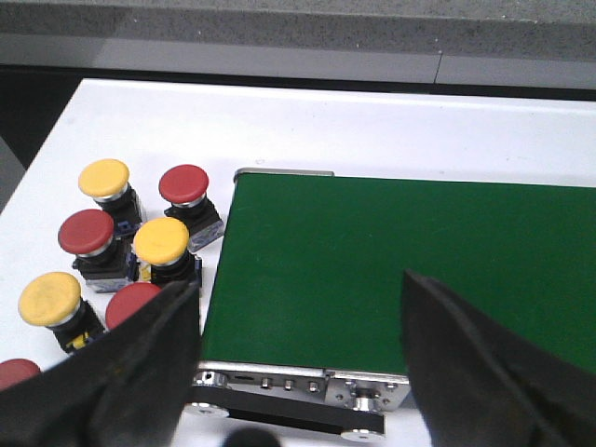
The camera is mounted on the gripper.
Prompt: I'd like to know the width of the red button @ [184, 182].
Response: ~3.7 cm

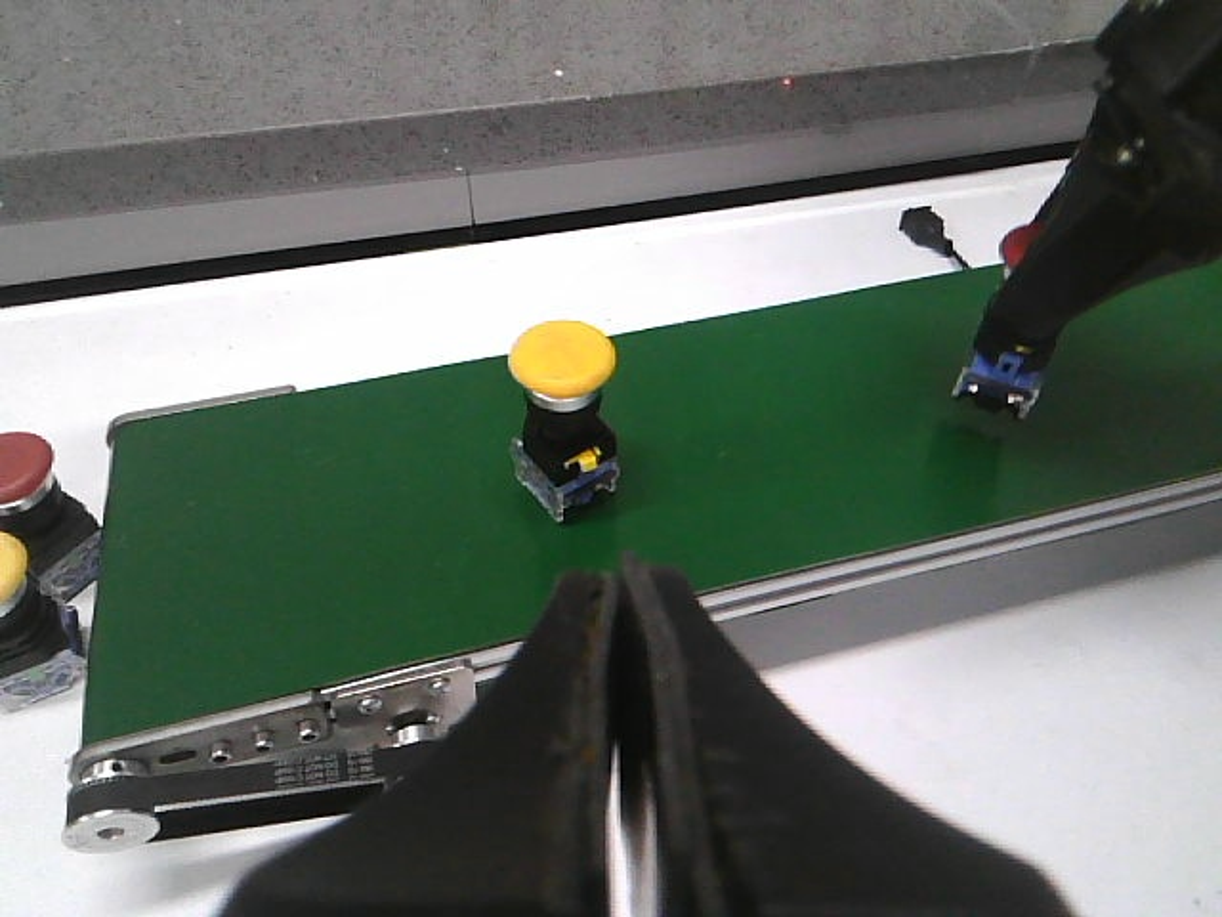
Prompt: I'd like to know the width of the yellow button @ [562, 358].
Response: ~3.7 cm

